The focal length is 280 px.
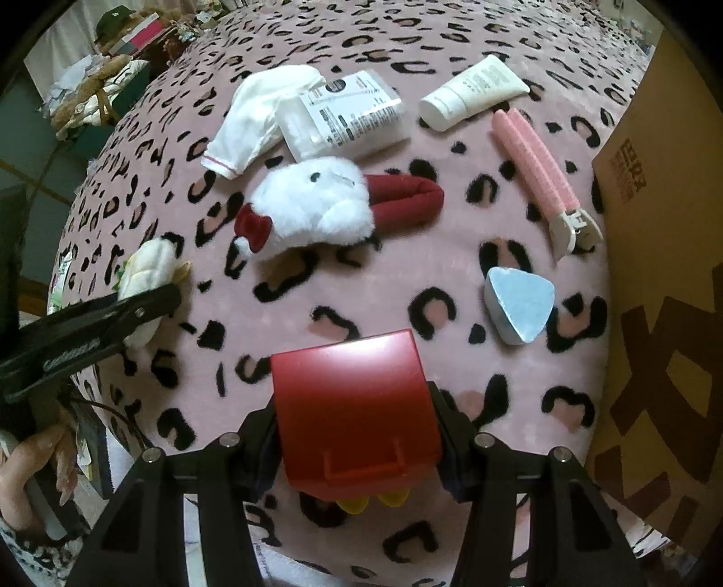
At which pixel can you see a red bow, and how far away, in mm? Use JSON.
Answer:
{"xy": [257, 229], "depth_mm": 128}

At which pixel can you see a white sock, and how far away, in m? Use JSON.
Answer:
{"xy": [258, 113], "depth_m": 0.162}

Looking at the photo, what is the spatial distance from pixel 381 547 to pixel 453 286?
15.6 cm

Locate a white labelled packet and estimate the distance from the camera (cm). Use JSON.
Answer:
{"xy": [348, 113], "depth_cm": 14.0}

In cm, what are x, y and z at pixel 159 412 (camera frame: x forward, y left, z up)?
(15.8, 14.6, -7.5)

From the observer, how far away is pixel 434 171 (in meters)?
0.160

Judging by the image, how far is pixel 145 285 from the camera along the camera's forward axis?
0.138m

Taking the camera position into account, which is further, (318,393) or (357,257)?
(357,257)

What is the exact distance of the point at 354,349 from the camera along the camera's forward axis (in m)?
0.089

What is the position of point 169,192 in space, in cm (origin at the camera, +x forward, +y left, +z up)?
(21.0, 18.4, 11.7)

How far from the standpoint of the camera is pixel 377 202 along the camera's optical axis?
5.69 inches

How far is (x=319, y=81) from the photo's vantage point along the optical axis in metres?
0.168

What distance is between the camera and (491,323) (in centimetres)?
14.0

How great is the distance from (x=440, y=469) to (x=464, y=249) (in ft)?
0.392

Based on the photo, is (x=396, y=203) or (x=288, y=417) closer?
(x=288, y=417)

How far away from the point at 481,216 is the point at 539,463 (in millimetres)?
138

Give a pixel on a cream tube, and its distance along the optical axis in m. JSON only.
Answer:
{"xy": [475, 90], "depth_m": 0.135}

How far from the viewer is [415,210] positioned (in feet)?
0.468

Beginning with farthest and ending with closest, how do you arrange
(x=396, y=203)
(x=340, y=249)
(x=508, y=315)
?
(x=340, y=249) > (x=396, y=203) > (x=508, y=315)

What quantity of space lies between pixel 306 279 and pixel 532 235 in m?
0.143

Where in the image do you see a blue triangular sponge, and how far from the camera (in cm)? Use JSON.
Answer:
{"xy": [520, 303], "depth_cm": 12.3}

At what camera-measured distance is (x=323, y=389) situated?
84 mm

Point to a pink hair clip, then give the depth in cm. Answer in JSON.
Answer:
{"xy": [533, 163], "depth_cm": 12.5}
